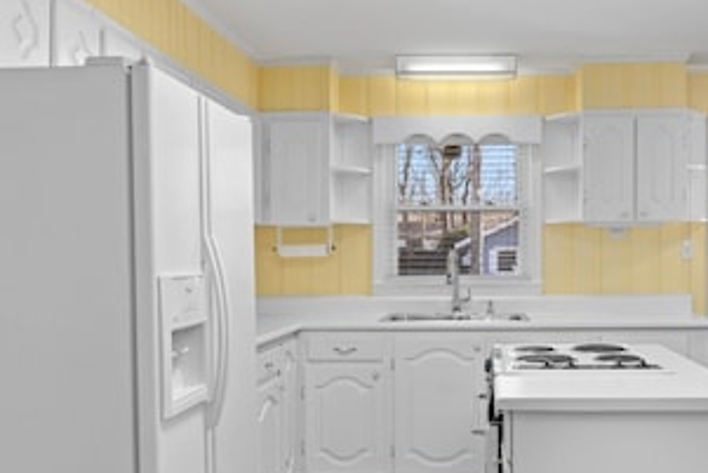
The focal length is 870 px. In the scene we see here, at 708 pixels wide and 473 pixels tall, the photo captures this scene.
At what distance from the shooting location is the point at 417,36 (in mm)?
4792

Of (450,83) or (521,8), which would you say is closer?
(521,8)

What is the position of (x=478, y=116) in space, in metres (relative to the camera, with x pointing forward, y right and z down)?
(5.49, 0.80, -0.76)

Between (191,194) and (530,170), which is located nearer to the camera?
(191,194)

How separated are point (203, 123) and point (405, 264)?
9.81 feet

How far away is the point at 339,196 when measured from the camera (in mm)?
5533

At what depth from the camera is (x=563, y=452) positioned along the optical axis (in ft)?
7.77

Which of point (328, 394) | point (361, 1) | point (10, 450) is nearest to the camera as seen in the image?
point (10, 450)

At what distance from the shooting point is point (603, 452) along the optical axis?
235 centimetres

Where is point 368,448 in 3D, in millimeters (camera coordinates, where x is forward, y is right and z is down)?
(4895, 86, 1199)

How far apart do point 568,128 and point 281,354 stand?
7.56 ft

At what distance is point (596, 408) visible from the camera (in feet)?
7.63

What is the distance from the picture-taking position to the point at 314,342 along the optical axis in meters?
4.95

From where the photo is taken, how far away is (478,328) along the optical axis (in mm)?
4837

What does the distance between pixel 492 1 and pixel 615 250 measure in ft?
6.53

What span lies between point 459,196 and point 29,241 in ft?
11.7

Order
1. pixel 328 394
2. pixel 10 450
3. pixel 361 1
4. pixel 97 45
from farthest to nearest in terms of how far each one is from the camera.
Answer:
pixel 328 394 > pixel 361 1 > pixel 97 45 > pixel 10 450

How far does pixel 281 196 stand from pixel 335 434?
1456 millimetres

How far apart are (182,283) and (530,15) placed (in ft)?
8.43

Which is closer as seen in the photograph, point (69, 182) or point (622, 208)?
point (69, 182)

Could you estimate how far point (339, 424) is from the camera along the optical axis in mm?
4911

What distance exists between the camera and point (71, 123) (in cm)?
238

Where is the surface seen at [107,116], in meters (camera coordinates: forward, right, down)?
(2.37, -0.64, -0.31)
